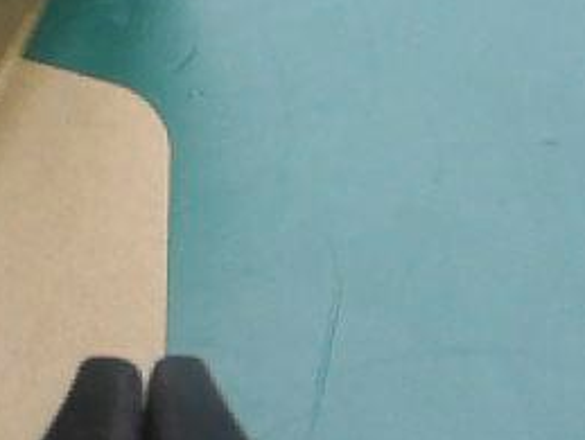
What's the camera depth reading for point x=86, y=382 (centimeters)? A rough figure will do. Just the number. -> 11
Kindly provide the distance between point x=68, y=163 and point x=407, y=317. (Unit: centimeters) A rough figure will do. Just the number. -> 9
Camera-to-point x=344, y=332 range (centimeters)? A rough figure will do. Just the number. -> 26
